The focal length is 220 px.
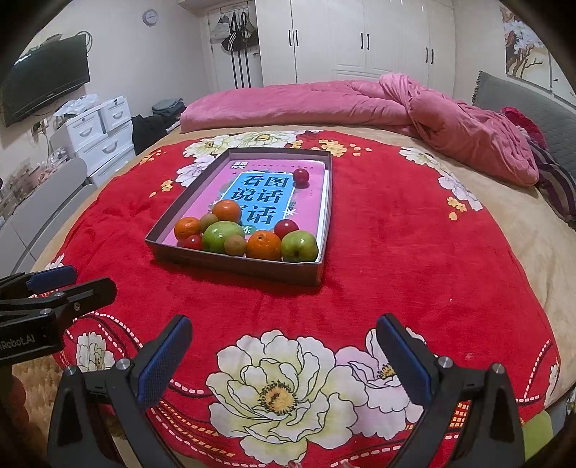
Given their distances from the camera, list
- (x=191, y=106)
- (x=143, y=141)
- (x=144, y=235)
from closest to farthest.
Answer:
(x=144, y=235) < (x=191, y=106) < (x=143, y=141)

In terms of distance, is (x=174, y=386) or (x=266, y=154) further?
(x=266, y=154)

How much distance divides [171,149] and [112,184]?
0.221 meters

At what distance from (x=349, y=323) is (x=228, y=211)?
0.656ft

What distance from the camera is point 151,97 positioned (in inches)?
62.73

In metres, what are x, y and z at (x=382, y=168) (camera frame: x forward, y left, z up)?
(0.404, -0.200, 0.173)

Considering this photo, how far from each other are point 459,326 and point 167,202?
47.8 cm

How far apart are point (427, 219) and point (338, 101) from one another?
2.072ft

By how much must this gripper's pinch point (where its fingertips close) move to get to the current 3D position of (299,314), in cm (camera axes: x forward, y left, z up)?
(8.0, -1.2, -2.4)

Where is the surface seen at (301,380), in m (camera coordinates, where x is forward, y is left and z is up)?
(0.161, -0.013, -0.106)

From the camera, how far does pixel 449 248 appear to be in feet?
0.815

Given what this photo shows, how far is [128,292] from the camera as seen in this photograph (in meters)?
0.229

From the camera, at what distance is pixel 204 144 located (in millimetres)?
545

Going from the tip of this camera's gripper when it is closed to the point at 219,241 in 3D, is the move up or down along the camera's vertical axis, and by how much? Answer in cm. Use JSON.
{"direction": "up", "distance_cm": 4.8}

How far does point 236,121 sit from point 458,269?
82.5 centimetres

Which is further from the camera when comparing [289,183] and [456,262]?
[289,183]

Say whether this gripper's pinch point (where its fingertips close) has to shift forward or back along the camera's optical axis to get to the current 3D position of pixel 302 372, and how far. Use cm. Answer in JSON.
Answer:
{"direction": "forward", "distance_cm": 3.6}

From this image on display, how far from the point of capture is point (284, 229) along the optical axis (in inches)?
10.10

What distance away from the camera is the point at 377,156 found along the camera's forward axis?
441 millimetres

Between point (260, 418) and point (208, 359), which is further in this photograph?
point (208, 359)

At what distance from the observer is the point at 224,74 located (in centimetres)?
245.6

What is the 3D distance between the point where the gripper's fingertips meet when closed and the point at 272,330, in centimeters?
8.1

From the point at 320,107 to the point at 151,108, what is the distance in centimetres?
212.5

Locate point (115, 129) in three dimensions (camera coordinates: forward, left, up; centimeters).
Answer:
(101.3, 118.5, 85.1)

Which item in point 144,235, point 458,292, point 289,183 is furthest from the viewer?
point 289,183

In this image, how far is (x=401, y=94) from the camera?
62.2 cm

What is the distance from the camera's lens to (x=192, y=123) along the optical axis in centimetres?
74.9
